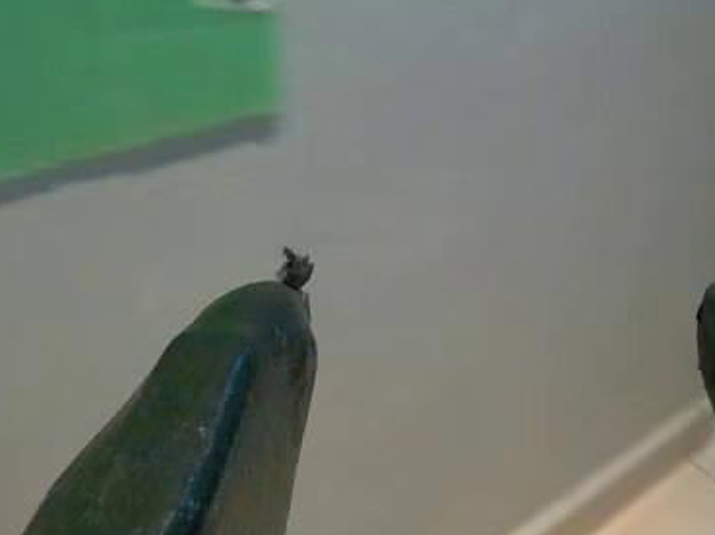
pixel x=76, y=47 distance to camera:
34.0 cm
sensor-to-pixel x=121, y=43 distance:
34.9 cm
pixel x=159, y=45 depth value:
35.9 cm
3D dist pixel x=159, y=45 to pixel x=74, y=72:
3.8 cm
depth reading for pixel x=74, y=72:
34.5 cm
